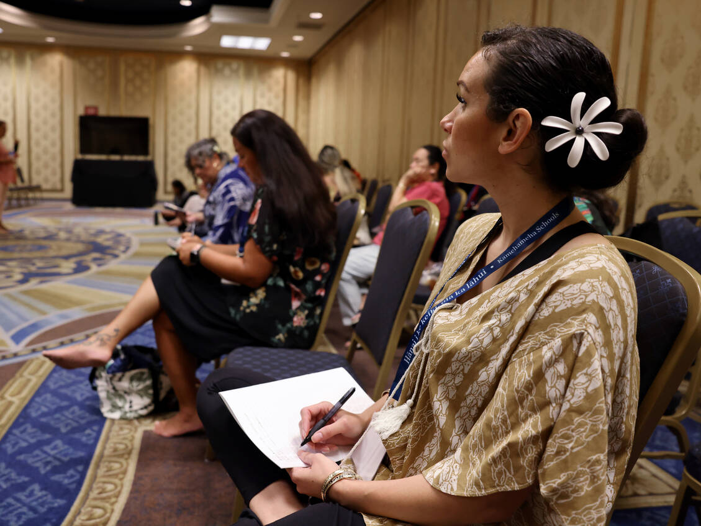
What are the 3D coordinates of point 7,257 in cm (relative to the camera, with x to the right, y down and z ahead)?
(-340, -6, 584)

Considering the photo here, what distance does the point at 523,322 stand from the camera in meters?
0.75

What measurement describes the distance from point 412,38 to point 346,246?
5064mm

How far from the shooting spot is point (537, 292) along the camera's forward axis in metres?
0.77

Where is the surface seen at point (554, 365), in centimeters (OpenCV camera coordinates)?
(25, 12, 71)

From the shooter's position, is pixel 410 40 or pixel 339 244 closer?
pixel 339 244

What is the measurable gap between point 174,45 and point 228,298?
37.1 ft

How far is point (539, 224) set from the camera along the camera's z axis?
34.3 inches

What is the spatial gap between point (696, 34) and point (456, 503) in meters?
3.16

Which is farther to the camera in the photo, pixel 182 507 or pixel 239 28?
pixel 239 28

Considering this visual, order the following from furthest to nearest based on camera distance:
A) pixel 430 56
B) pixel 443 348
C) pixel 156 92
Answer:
pixel 156 92 > pixel 430 56 > pixel 443 348

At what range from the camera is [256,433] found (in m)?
1.06

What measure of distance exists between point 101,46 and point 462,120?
1351cm

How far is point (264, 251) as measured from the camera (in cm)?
202

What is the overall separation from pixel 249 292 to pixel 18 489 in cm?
95

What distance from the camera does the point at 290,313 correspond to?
208 centimetres

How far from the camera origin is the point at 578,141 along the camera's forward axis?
0.80 meters

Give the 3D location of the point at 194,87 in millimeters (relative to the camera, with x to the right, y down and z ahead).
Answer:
(-3413, -3818, 12843)

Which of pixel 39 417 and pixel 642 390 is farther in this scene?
pixel 39 417

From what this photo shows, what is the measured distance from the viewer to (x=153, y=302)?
2.15 meters

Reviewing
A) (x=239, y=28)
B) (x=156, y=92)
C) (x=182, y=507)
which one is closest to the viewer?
(x=182, y=507)

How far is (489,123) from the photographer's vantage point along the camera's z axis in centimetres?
87

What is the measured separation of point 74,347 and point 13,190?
10.2m
